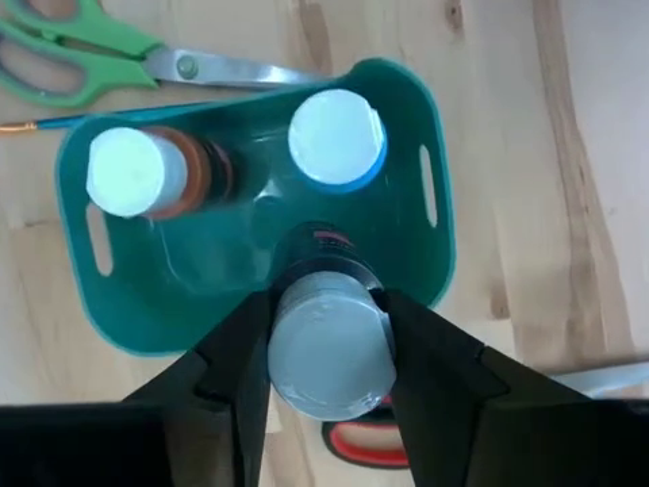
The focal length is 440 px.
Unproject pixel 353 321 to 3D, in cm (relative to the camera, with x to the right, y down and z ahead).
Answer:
(0.6, 1.5, 8.7)

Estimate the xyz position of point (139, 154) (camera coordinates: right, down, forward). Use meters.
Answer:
(-0.056, -0.027, 0.128)

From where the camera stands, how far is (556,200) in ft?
0.73

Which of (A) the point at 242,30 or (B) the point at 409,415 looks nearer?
(B) the point at 409,415

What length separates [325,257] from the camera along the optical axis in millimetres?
112

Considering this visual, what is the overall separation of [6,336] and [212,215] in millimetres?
150

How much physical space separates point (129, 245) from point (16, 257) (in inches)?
3.38

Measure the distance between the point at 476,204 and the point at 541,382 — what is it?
17.0 cm

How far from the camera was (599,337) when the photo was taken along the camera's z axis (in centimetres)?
23.3

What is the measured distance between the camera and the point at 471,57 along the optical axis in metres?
0.22

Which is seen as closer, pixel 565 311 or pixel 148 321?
pixel 148 321

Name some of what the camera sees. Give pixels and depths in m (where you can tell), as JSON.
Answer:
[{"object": "white-capped paint pot", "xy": [327, 355], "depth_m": 0.087}, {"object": "small teal tub", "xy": [411, 292]}]

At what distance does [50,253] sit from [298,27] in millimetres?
184

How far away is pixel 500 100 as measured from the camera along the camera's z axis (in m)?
0.22

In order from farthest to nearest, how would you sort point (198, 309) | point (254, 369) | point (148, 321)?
point (198, 309) → point (148, 321) → point (254, 369)

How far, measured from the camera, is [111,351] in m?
0.24

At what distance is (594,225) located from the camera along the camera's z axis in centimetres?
22.5

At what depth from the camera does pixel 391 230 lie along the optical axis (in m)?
0.22
